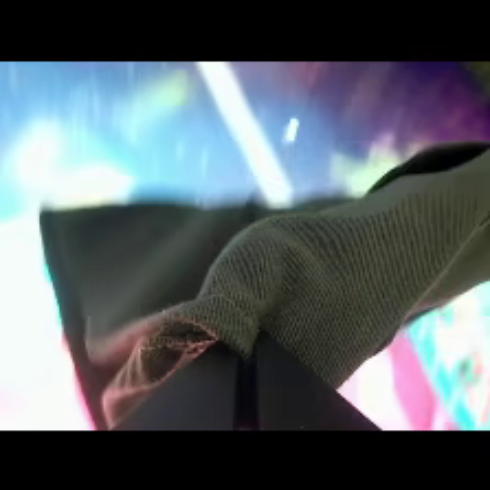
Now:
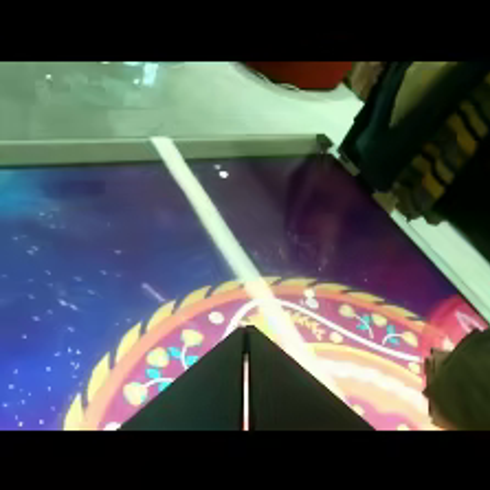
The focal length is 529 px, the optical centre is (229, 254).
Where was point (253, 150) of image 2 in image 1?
out of view
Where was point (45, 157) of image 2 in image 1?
out of view
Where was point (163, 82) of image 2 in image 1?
out of view
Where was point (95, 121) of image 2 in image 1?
out of view
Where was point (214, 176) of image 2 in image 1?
out of view
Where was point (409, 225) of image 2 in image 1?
out of view
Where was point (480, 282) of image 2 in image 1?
out of view
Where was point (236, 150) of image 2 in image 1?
out of view
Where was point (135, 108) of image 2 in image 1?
out of view
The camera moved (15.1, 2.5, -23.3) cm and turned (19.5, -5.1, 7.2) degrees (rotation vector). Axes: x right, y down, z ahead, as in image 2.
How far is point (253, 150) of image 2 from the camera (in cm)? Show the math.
In image 1: out of view, so can't triangulate
Estimated depth: about 123.5 cm
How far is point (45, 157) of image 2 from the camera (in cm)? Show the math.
In image 1: out of view, so can't triangulate
Estimated depth: about 99.6 cm
